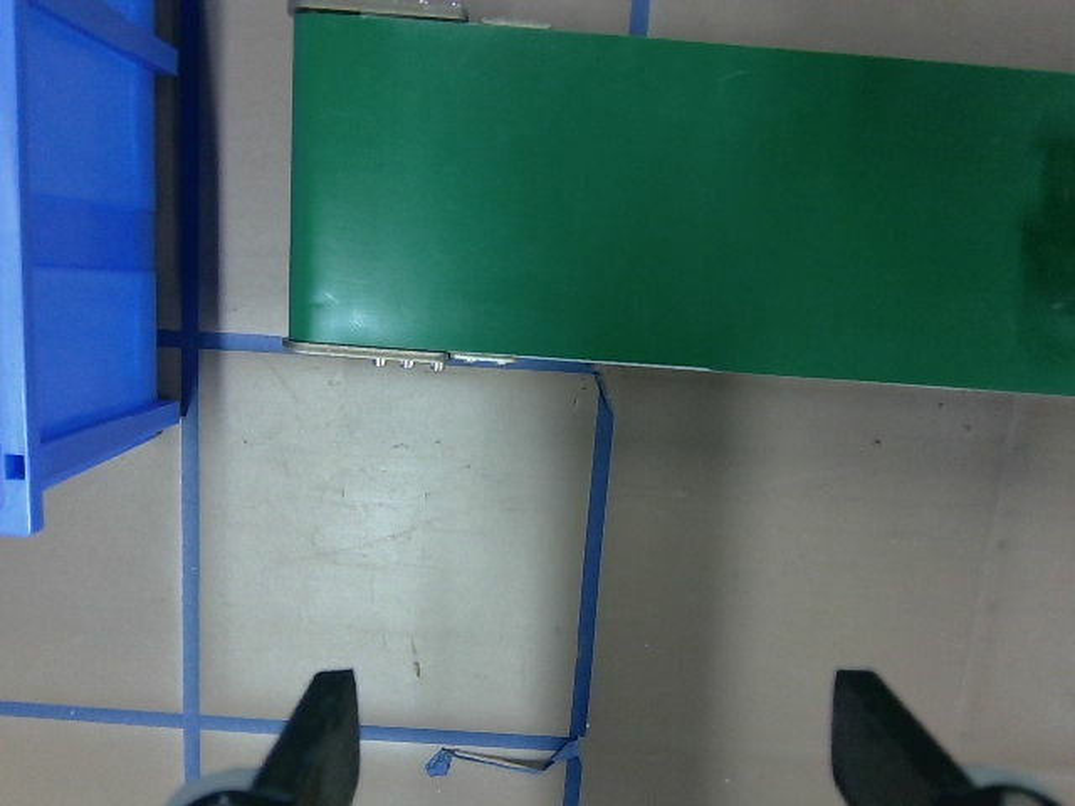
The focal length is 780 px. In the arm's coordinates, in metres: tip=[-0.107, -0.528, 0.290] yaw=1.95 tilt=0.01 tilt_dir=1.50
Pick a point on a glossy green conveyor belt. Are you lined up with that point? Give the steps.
Glossy green conveyor belt: pixel (513, 192)
Where the gripper would land: (560, 443)
Error right in the picture ≈ -0.021 m
Error up in the picture ≈ 0.133 m
Picture right, in the arm's axes = (cos(yaw), sin(yaw)) = (cos(1.95), sin(1.95)) = (-0.370, 0.929)
Picture up, in the arm's axes = (-sin(yaw), cos(yaw)) = (-0.929, -0.370)
Move = error right × picture right + error up × picture up = -0.021 × (-0.370, 0.929) + 0.133 × (-0.929, -0.370) = (-0.116, -0.069) m
Target = tip + move = (-0.107, -0.528) + (-0.116, -0.069) = (-0.223, -0.597) m
Length of the move = √((-0.116)² + (-0.069)²) = 0.135 m
Lined up (within 0.02 m)? 0.135 ≥ 0.02, so no
